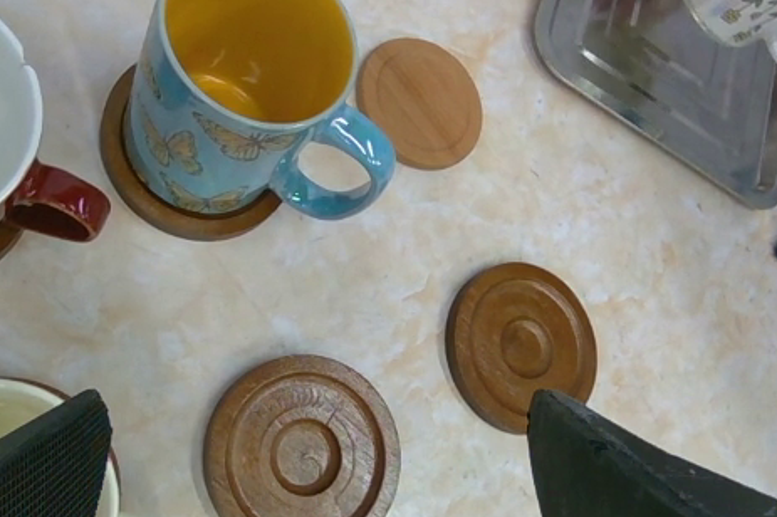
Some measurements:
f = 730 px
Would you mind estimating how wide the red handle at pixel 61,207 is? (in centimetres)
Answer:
3.6
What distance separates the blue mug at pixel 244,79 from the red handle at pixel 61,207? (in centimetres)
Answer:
14.3
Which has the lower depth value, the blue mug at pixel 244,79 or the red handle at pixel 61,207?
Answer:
red handle
